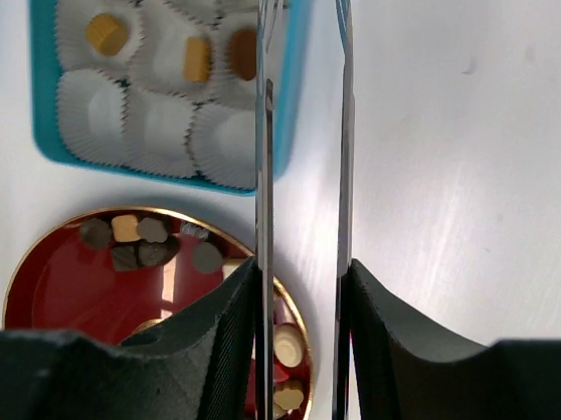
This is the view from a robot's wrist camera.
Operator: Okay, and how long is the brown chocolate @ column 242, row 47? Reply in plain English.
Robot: Roughly 3.6 centimeters at its longest.
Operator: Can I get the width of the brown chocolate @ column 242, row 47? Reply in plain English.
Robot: Best guess: 1.9 centimeters.
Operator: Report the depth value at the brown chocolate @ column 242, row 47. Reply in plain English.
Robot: Close to 29.2 centimeters.
